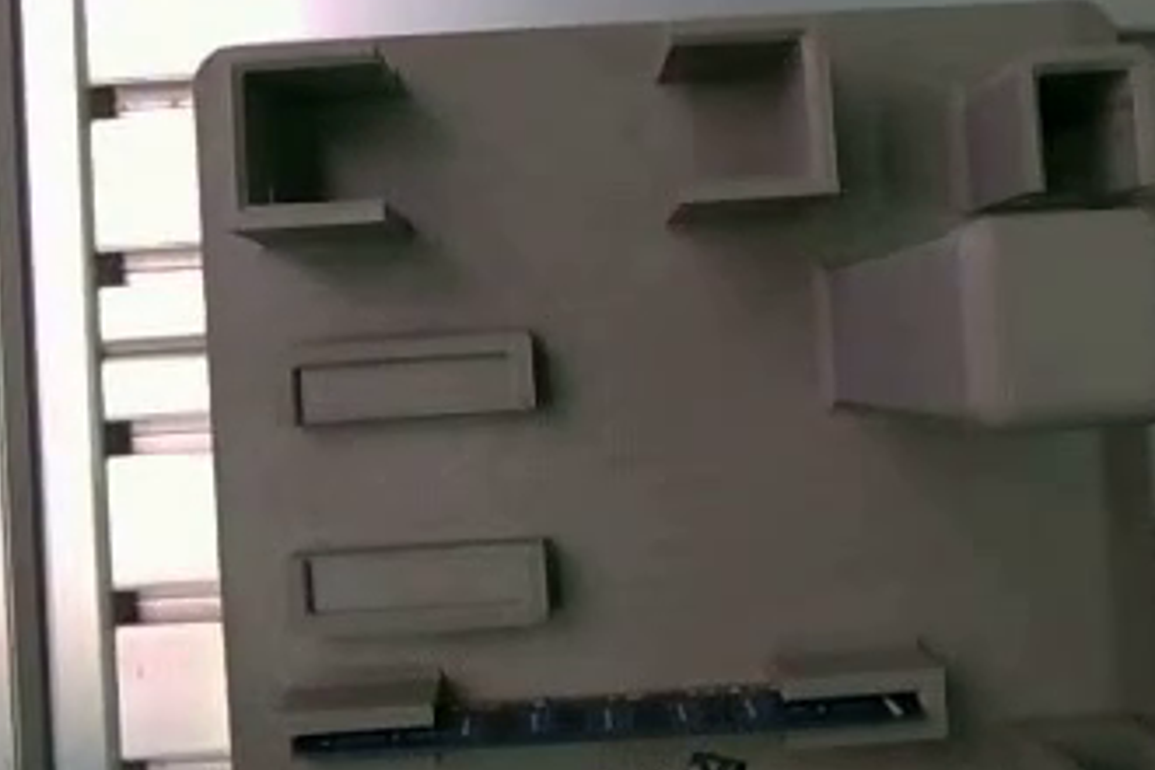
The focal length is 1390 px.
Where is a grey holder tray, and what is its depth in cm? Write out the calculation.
Position in the image: (694, 383)
Endpoints: (221, 505), (1143, 454)
Size in the image = √((1143 - 221)² + (505 - 454)²) = 923 px
Real size ≈ 21.5 cm
Distance from the camera = focal length · real size / size in the image = 1390 · 21.5 / 923 = 32.4 cm
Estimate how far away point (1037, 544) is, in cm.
32.3
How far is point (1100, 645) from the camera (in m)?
0.32
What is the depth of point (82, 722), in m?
0.32
